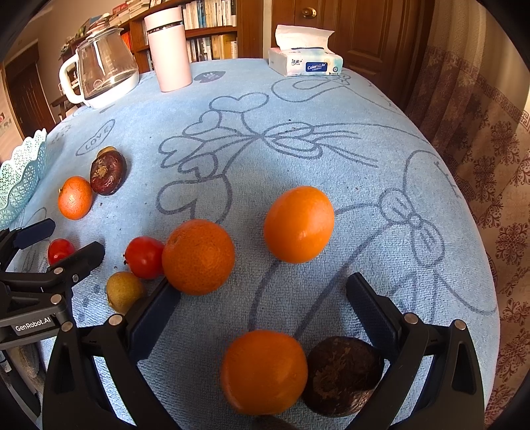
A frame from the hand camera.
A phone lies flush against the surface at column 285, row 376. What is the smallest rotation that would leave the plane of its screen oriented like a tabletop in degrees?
9 degrees

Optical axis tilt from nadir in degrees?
34 degrees

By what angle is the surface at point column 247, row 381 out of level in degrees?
22 degrees

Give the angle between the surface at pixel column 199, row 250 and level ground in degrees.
11 degrees

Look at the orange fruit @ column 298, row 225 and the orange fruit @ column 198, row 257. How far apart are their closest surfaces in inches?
0.7 inches

